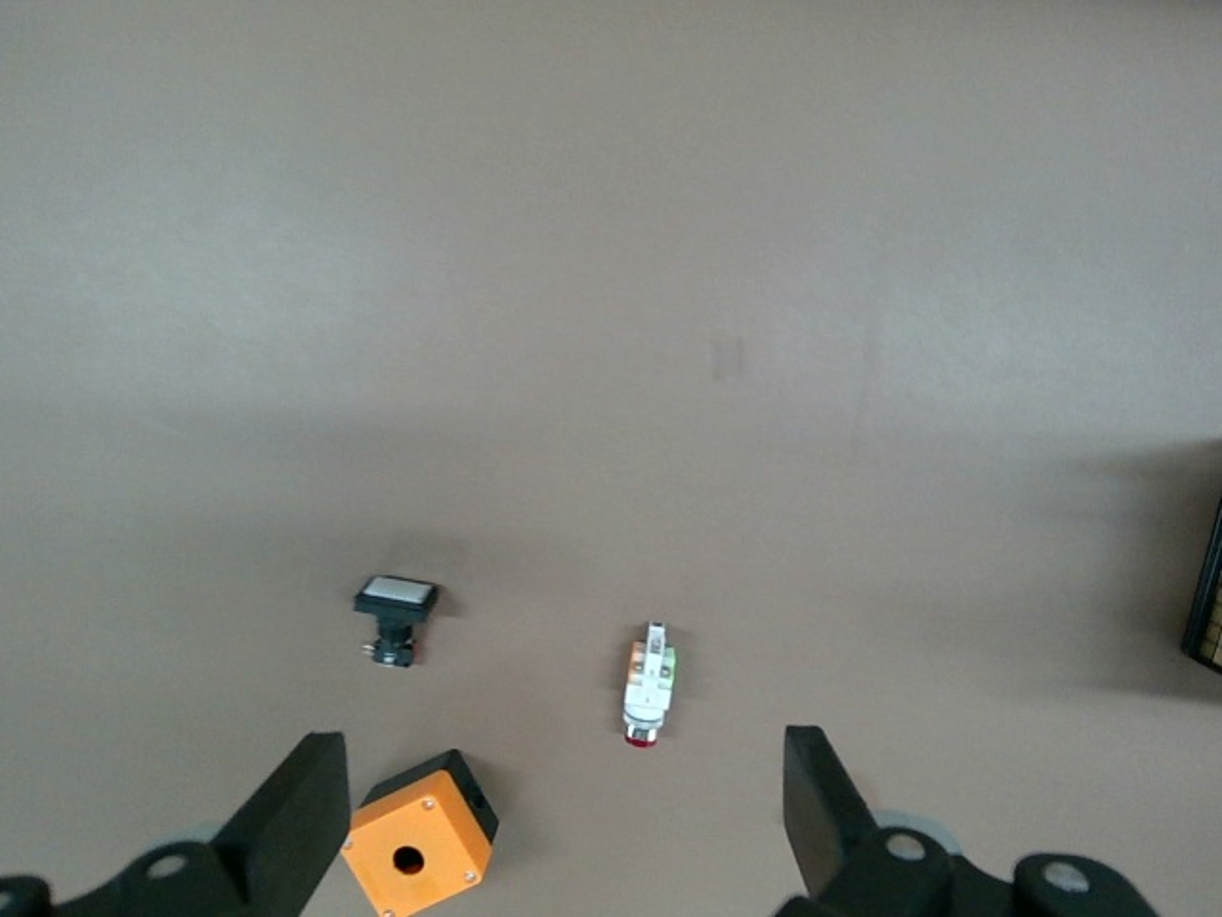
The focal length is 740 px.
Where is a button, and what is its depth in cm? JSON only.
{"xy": [650, 684], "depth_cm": 50.3}
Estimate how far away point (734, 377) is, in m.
0.51
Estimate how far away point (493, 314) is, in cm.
50.8
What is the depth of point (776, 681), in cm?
53.5
